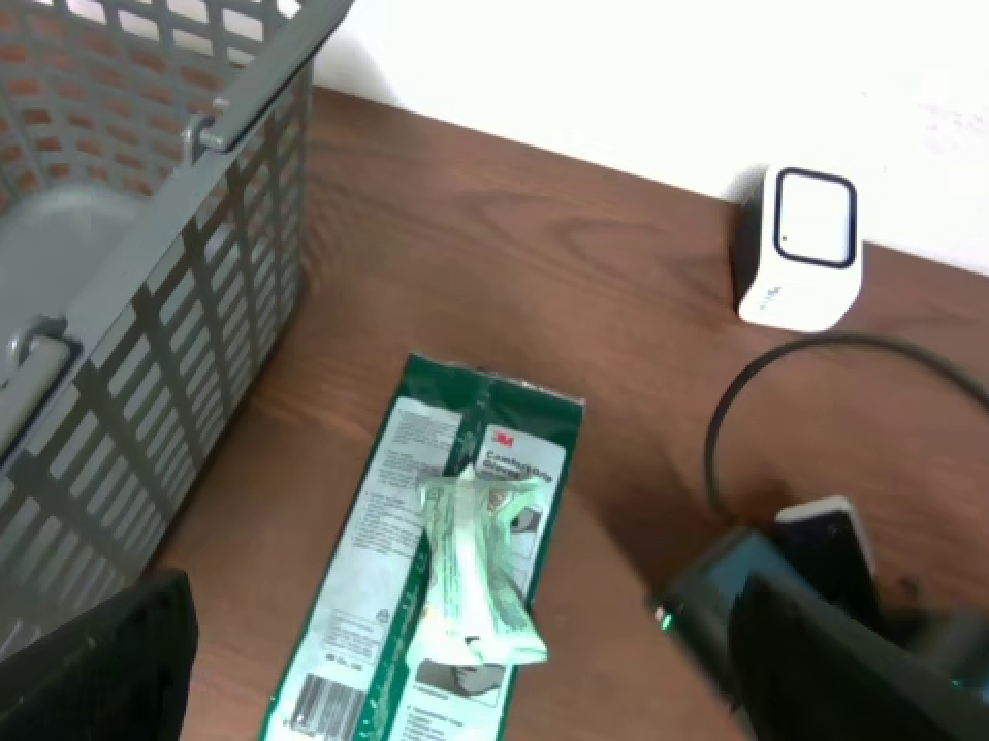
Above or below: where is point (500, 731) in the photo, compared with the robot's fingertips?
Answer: below
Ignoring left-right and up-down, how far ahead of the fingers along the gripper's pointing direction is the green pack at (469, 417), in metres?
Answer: approximately 0.361 metres
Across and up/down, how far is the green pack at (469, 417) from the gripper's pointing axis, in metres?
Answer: right: 0.008 metres; down: 0.179 metres
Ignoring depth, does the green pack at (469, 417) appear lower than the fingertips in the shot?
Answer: no
